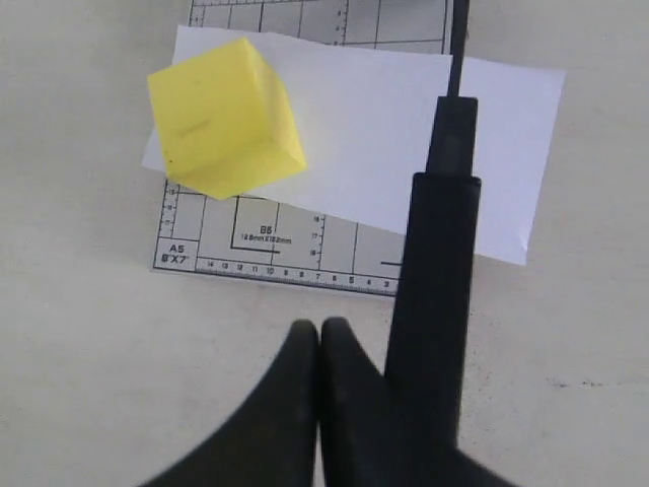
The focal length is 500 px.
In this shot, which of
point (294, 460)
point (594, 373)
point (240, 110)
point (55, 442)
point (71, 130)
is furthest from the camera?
point (71, 130)

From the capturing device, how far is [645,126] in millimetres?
284

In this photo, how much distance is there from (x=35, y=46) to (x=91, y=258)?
0.197 metres

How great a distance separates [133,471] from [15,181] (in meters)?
0.246

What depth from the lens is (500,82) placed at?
0.953 ft

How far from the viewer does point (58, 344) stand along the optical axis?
37.6 cm

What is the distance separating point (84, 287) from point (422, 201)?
343mm

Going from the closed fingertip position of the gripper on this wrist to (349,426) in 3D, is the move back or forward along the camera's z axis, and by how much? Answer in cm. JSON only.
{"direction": "back", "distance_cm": 4.6}

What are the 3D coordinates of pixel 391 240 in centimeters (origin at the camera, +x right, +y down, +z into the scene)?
(3.8, 1.0, 27.5)

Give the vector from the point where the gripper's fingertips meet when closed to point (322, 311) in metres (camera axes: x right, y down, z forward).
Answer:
(0.001, 0.026, 0.201)

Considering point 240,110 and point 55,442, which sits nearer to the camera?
point 240,110

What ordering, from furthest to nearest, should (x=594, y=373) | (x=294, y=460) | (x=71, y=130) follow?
(x=71, y=130), (x=594, y=373), (x=294, y=460)

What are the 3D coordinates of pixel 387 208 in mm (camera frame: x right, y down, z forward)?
(36, -7, 278)

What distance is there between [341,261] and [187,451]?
0.172 m

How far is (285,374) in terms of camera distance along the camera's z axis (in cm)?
9.0

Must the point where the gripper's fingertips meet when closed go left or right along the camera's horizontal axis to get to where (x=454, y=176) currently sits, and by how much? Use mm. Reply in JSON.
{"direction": "right", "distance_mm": 28}

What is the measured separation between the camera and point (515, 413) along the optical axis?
0.280m

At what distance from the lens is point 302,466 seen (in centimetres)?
6.4

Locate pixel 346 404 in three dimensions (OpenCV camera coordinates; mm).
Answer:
(4, 29, 81)

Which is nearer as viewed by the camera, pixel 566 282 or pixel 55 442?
pixel 566 282

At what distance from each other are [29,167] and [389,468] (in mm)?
432

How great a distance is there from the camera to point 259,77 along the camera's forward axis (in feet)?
0.854

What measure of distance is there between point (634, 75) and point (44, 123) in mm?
425

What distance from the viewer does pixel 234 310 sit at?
0.339 meters

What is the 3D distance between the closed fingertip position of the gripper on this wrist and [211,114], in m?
0.168

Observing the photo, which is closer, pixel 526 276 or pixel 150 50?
pixel 526 276

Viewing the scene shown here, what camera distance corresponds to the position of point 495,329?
29.0 cm
